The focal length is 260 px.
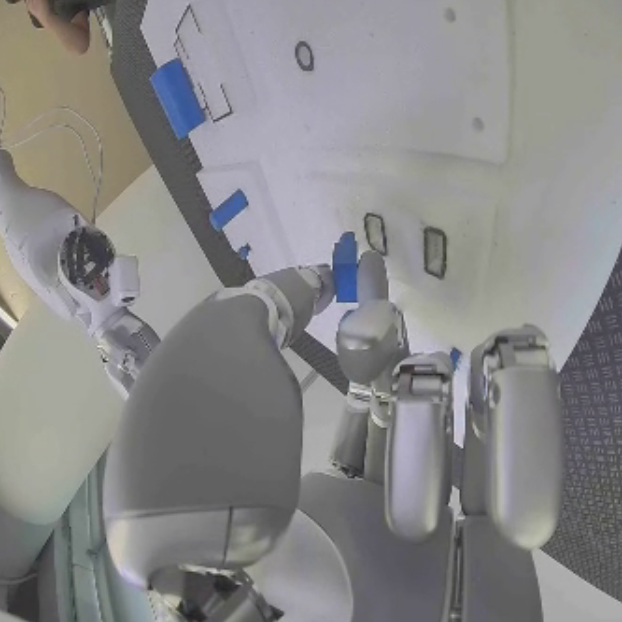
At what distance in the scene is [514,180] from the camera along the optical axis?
71 mm

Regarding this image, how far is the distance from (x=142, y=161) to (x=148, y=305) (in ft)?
2.125

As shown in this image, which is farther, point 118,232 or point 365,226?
point 118,232

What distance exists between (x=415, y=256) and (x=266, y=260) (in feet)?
0.650

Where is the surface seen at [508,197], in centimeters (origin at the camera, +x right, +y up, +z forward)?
(7.5, 3.6, 7.6)

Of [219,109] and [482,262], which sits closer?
[482,262]

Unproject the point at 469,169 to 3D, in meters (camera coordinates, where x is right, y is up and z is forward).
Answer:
(0.061, 0.046, 0.083)

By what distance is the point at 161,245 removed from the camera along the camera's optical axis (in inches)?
51.26

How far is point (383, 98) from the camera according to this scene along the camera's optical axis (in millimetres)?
88

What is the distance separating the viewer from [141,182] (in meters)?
1.139

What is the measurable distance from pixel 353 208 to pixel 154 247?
4.817 ft

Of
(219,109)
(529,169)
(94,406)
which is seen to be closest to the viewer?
(529,169)

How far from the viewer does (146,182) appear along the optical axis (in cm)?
116.1

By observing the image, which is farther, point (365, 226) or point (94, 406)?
point (94, 406)

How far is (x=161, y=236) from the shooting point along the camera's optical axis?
4.236 feet

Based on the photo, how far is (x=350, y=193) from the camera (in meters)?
0.138

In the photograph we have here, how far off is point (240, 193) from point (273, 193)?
37 millimetres

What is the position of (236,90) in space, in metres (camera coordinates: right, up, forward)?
(-0.049, 0.117, 0.142)

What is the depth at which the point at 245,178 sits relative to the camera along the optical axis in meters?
0.208

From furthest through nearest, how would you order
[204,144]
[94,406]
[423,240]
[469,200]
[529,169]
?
[94,406], [204,144], [423,240], [469,200], [529,169]

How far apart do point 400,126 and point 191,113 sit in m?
0.202

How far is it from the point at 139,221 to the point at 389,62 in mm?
1490

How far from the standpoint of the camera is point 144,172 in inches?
44.95
